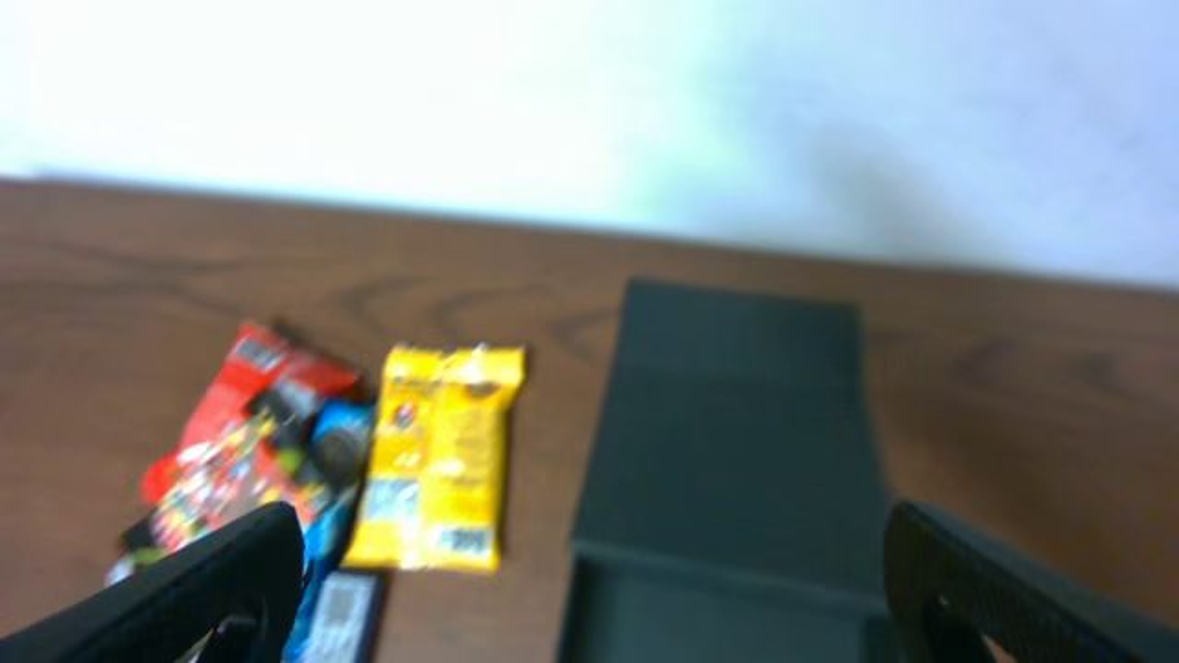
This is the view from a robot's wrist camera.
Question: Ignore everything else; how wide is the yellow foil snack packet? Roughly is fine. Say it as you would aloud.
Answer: Ten centimetres

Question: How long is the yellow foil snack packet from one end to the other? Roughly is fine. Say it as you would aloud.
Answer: Seventeen centimetres

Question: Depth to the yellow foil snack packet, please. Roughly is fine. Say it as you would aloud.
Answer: Forty-three centimetres

